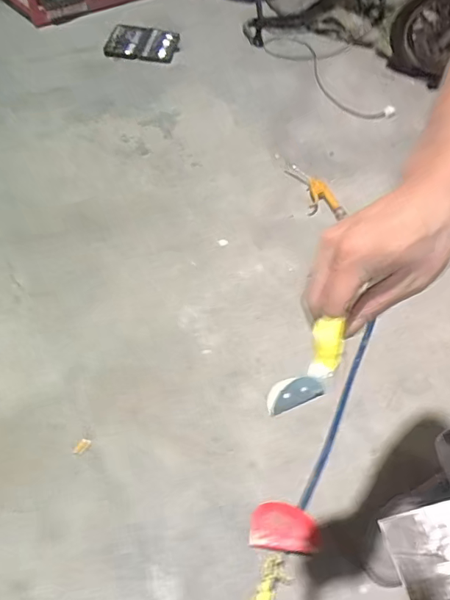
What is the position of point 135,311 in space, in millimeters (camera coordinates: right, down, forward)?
(-195, 26, 1023)

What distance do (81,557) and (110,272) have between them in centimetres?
59.7

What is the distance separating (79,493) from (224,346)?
15.73 inches

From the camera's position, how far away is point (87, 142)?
4.410 ft

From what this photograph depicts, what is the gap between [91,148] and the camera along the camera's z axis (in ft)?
4.382

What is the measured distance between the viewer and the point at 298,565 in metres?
0.737

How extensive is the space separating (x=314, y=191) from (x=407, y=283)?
1.035 meters

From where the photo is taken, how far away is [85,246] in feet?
3.715

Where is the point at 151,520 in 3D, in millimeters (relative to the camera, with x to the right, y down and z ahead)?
(-124, 369, 771)

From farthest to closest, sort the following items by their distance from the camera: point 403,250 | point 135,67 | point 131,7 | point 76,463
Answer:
point 131,7 → point 135,67 → point 76,463 → point 403,250

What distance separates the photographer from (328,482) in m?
0.825

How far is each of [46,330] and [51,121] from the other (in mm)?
694

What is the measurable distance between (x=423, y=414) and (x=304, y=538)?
1.210 ft

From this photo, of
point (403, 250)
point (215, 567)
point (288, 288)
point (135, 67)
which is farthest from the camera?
point (135, 67)

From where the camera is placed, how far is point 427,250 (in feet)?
1.050

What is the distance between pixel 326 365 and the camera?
0.341m

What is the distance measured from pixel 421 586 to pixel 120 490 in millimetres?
661

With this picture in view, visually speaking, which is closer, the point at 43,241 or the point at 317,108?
the point at 43,241

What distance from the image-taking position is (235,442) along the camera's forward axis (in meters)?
0.869

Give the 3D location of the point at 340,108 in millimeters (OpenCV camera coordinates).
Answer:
(390, -646, 1611)

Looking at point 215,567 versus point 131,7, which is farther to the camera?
point 131,7

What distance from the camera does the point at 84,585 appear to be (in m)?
0.705
